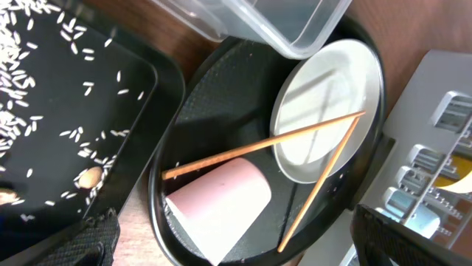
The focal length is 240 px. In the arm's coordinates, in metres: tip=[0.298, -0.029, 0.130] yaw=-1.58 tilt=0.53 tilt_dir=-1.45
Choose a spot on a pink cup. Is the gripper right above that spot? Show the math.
Pink cup: at (217, 205)
Going straight down, the gripper lands at: (166, 134)
Offset right in the picture ~ 0.033 m
Offset up in the picture ~ -0.067 m
Picture right, in the arm's axes = (cos(yaw), sin(yaw)) = (cos(-1.58), sin(-1.58)) = (-0.009, -1.000)
Picture up, in the arm's axes = (-sin(yaw), cos(yaw)) = (1.000, -0.009)
Move = offset right * picture right + offset up * picture up = 0.033 * (-0.009, -1.000) + (-0.067) * (1.000, -0.009) = (-0.067, -0.032) m
Goal = tip + move = (0.298, -0.029) + (-0.067, -0.032) = (0.231, -0.061) m
Length of the move = sqrt((-0.067)**2 + (-0.032)**2) = 0.074 m
Lined up (within 0.02 m)? 0.074 >= 0.02, so no
